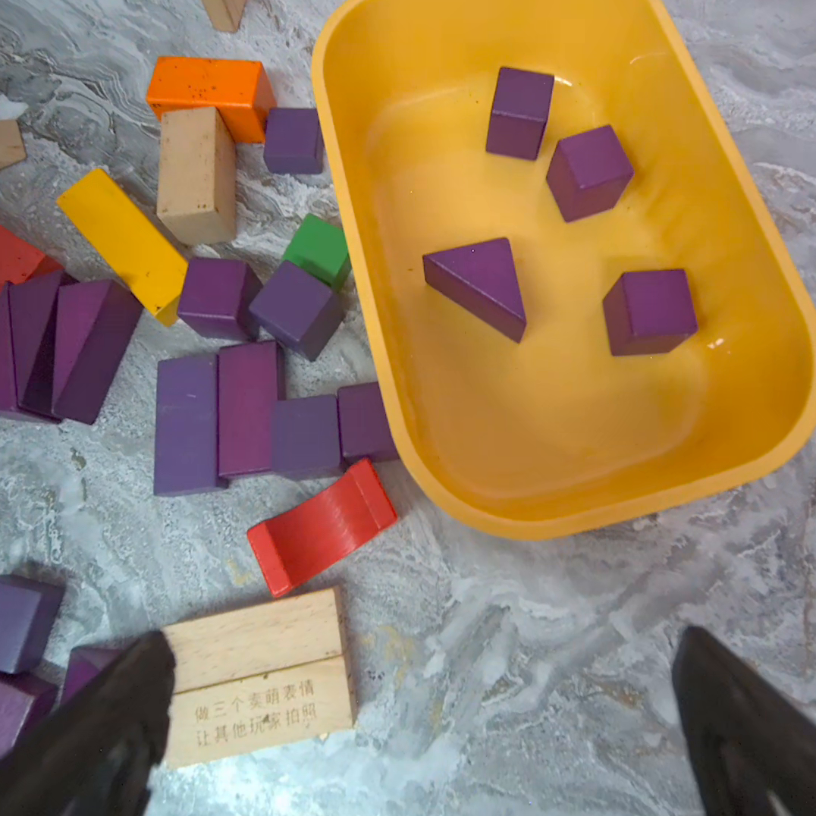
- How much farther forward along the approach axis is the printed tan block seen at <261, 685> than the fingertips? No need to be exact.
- 7 centimeters
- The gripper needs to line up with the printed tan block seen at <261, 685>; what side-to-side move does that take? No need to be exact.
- 6 centimeters to the left
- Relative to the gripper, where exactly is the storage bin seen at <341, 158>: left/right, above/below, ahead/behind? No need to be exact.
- 3 centimeters to the left; 7 centimeters up; 17 centimeters forward
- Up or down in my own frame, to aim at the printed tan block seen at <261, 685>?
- down
